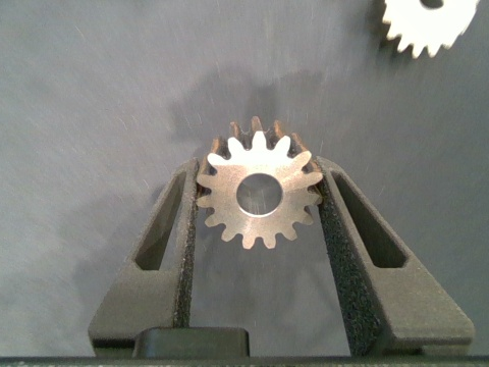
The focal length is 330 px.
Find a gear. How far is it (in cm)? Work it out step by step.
Pixel: (429, 27)
Opposite edges: (389, 29), (466, 29)
Span in the image = 466 - 389 = 77 px
Real span ≈ 3.6 cm
Distance from the camera = focal length · real span / span in the image = 330 · 3.6 / 77 = 15.4 cm
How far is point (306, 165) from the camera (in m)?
0.108
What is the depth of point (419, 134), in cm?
18.7
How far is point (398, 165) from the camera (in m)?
0.191
